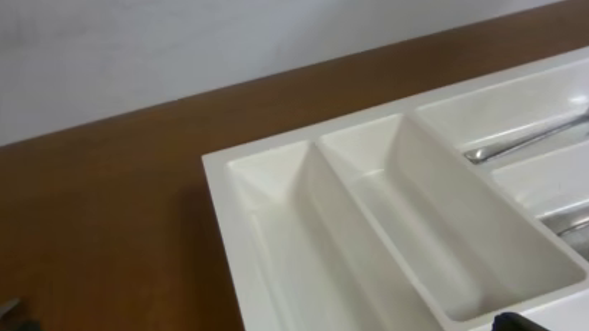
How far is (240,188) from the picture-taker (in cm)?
37.4

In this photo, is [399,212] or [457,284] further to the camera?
[399,212]

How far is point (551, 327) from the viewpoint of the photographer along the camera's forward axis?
0.231 meters

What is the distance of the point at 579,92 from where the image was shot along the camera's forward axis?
0.433 meters

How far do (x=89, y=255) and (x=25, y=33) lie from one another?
0.304 meters

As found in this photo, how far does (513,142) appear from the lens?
42.0 centimetres

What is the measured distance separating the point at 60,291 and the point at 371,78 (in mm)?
408

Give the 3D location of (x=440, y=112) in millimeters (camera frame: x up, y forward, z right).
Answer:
(45, 402, 124)

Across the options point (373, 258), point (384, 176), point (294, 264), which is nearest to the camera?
point (373, 258)

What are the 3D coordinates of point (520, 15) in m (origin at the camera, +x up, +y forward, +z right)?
(0.209, 0.665, 0.314)

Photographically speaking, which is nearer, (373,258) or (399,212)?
(373,258)

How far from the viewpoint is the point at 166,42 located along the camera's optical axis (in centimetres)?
56.9

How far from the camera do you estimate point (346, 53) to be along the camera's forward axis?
2.103ft

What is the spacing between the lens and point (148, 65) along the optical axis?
57.5cm

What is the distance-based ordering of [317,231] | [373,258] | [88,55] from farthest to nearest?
[88,55]
[317,231]
[373,258]

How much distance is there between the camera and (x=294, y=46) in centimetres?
61.6

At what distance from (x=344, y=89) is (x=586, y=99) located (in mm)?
241

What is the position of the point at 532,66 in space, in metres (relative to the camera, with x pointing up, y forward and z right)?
(0.088, 0.425, 0.211)

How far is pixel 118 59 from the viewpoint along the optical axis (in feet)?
1.843

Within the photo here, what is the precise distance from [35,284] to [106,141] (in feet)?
0.733

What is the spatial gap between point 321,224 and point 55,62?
1.291 ft

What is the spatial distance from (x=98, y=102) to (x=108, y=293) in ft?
1.051

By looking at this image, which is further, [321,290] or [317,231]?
[317,231]
